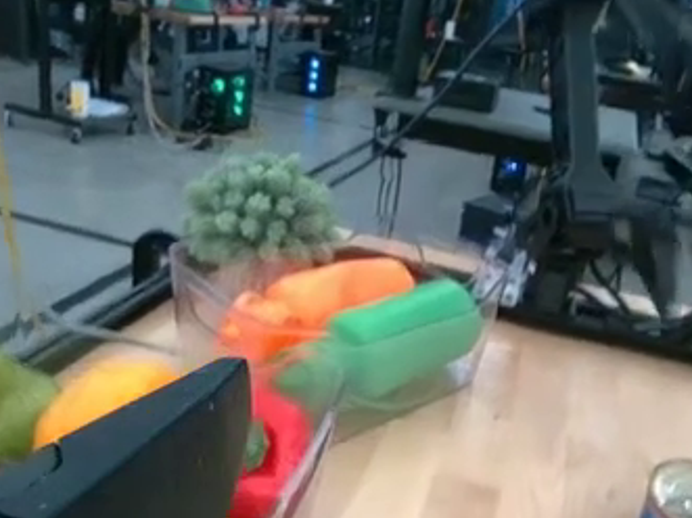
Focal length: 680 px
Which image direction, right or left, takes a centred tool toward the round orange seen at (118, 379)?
left

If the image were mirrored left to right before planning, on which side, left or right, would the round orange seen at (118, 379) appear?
right

